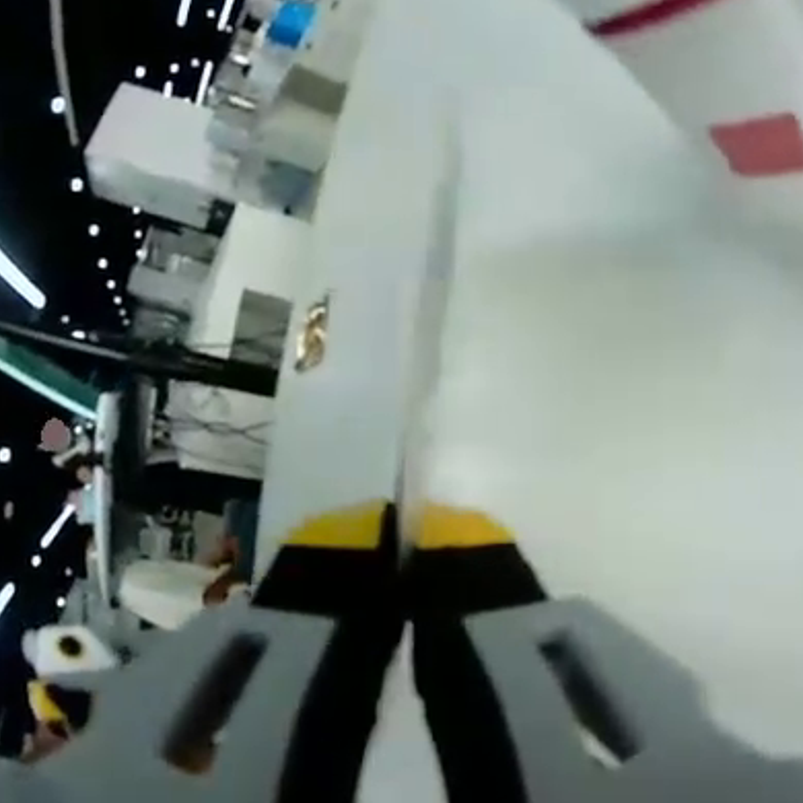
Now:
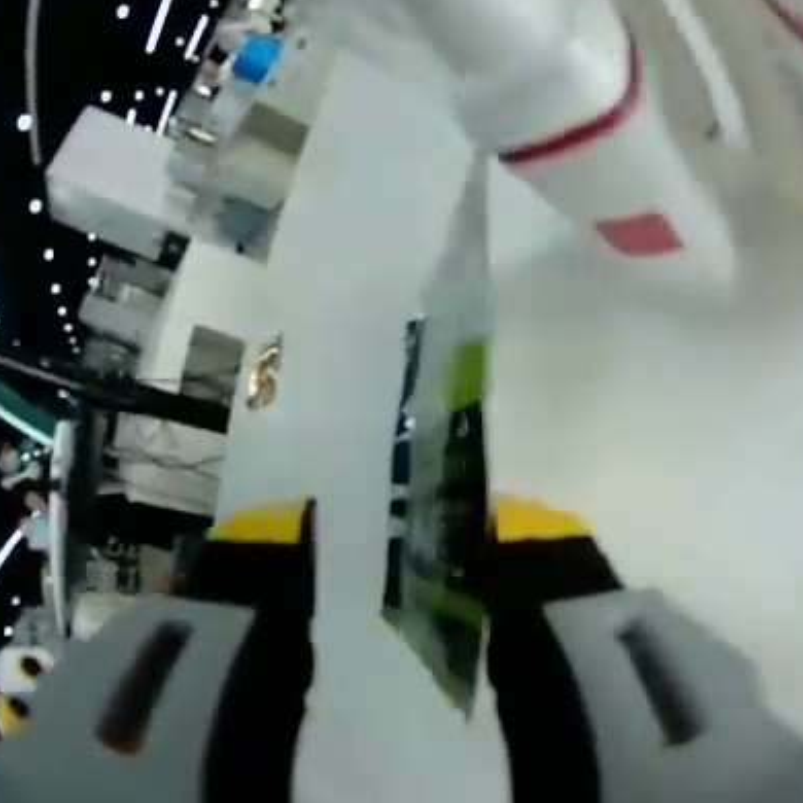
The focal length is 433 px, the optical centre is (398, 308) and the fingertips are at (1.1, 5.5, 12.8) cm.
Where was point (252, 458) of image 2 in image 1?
[304, 422]
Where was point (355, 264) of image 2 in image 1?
[404, 215]
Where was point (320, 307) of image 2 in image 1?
[370, 265]
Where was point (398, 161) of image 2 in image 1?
[445, 107]
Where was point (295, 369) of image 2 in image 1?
[342, 329]
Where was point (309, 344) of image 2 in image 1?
[361, 303]
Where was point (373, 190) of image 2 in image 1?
[420, 138]
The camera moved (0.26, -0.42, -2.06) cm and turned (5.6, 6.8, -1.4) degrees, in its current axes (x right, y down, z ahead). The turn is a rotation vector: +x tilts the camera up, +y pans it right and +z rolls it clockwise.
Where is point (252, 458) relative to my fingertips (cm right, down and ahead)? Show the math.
Match in image 1: (304, 422)
Lens distortion: too large to triangulate
Depth ≈ 34.6 cm
Right of the camera ≈ -12.8 cm
Down from the camera ≈ 13.0 cm
From the fingertips = (right, down, depth) - fingertips = (-12.8, 13.0, 34.6) - (1.1, 5.5, 12.8) = (-13.9, 7.5, 21.8) cm
Between the fingers? no
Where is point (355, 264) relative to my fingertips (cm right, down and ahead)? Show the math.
Match in image 1: (404, 215)
Lens distortion: small
Corrected for the turn = (404, 215) rotated by (-5.6, -6.8, 1.4) degrees = (354, 258)
Disparity in y = 258 - 264 = -6 px, too small to triangulate
Depth ≈ 31.1 cm
Right of the camera = (x - centre x) × depth / focal length = (355 - 398) × 31.1 / 433 = -3.1 cm
Down from the camera = (y - centre y) × depth / focal length = (264 - 308) × 31.1 / 433 = -3.2 cm
From the fingertips = (right, down, depth) - fingertips = (-3.1, -3.2, 31.1) - (1.1, 5.5, 12.8) = (-4.2, -8.7, 18.3) cm
Between the fingers? no
